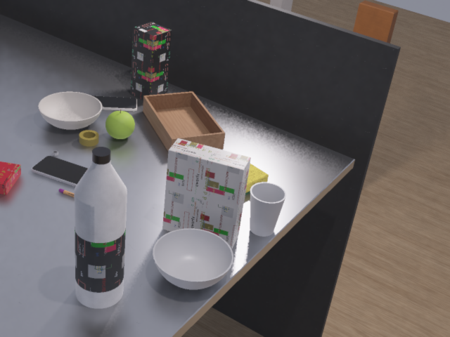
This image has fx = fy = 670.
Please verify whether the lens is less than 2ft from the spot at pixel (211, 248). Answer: No.
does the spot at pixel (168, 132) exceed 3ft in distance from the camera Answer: Yes.
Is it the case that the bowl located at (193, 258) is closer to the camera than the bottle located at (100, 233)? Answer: No.
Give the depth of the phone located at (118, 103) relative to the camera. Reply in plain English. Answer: The phone located at (118, 103) lies at roughly 6.1ft from the camera.
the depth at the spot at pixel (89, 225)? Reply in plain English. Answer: Seen from the camera, the spot at pixel (89, 225) lies at a depth of 3.7ft.
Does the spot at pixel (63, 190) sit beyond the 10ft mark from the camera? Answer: No.
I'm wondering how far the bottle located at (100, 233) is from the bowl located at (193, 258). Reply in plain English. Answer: Taking depth into account, the bowl located at (193, 258) and the bottle located at (100, 233) are 0.9ft apart.
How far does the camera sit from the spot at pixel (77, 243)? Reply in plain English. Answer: Relative to the camera, the spot at pixel (77, 243) sits at a depth of 3.8ft.
